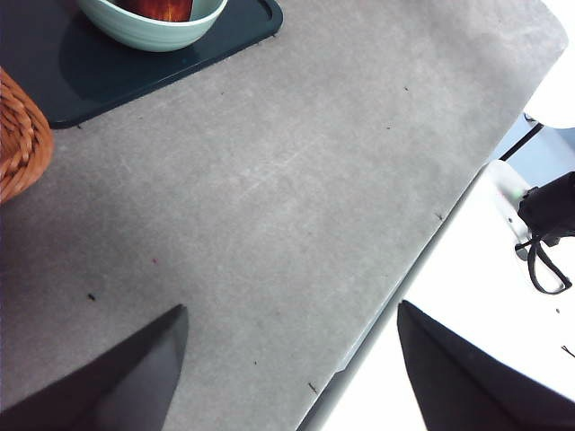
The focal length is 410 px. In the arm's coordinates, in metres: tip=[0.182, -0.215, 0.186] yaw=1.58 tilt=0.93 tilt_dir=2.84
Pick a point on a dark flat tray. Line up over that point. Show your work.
Dark flat tray: at (243, 25)
Where the gripper would land: (196, 383)
Gap right in the image ≈ 0.004 m
Gap up in the image ≈ 0.316 m
Image right, in the arm's axes = (cos(yaw), sin(yaw)) = (cos(1.58), sin(1.58)) = (-0.009, 1.000)
Image up, in the arm's axes = (-sin(yaw), cos(yaw)) = (-1.000, -0.009)
Move = gap right * image right + gap up * image up = 0.004 * (-0.009, 1.000) + 0.316 * (-1.000, -0.009) = (-0.316, 0.001) m
Goal = tip + move = (0.182, -0.215) + (-0.316, 0.001) = (-0.134, -0.214) m
Distance to move = sqrt((-0.316)^2 + 0.001^2) = 0.316 m
Lined up before the move (within 0.02 m)? 0.316 >= 0.02, so no
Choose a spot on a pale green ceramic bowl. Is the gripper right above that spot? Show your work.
Pale green ceramic bowl: at (148, 29)
Where the gripper would land: (196, 383)
Gap right in the image ≈ -0.071 m
Gap up in the image ≈ 0.219 m
Image right, in the arm's axes = (cos(yaw), sin(yaw)) = (cos(1.58), sin(1.58)) = (-0.009, 1.000)
Image up, in the arm's axes = (-sin(yaw), cos(yaw)) = (-1.000, -0.009)
Move = gap right * image right + gap up * image up = -0.071 * (-0.009, 1.000) + 0.219 * (-1.000, -0.009) = (-0.218, -0.073) m
Goal = tip + move = (0.182, -0.215) + (-0.218, -0.073) = (-0.036, -0.288) m
Distance to move = sqrt((-0.218)^2 + (-0.073)^2) = 0.230 m
Lined up (within 0.02 m)? 0.230 >= 0.02, so no
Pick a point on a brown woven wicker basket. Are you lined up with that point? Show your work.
Brown woven wicker basket: at (18, 136)
Where the gripper would land: (196, 383)
Gap right in the image ≈ -0.117 m
Gap up in the image ≈ 0.105 m
Image right, in the arm's axes = (cos(yaw), sin(yaw)) = (cos(1.58), sin(1.58)) = (-0.009, 1.000)
Image up, in the arm's axes = (-sin(yaw), cos(yaw)) = (-1.000, -0.009)
Move = gap right * image right + gap up * image up = -0.117 * (-0.009, 1.000) + 0.105 * (-1.000, -0.009) = (-0.104, -0.118) m
Goal = tip + move = (0.182, -0.215) + (-0.104, -0.118) = (0.078, -0.333) m
Distance to move = sqrt((-0.104)^2 + (-0.118)^2) = 0.157 m
Lined up (within 0.02 m)? 0.157 >= 0.02, so no
